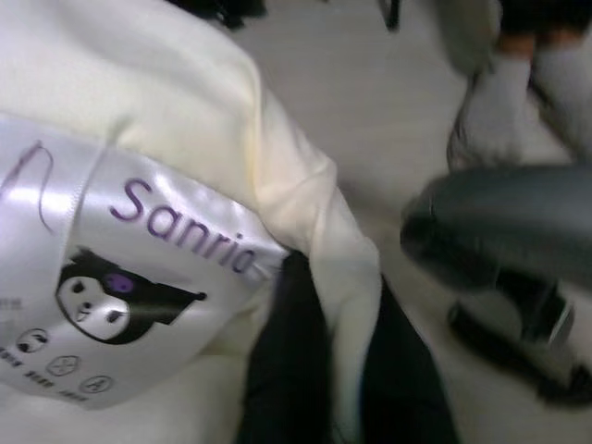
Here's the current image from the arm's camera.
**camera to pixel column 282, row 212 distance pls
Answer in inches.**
3.3

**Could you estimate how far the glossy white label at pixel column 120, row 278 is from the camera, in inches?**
3.2

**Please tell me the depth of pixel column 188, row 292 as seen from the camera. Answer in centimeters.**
8.7

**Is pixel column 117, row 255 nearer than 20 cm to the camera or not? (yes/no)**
Yes.

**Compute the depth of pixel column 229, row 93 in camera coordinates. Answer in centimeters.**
9.2

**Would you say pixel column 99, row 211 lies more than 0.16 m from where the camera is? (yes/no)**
No.

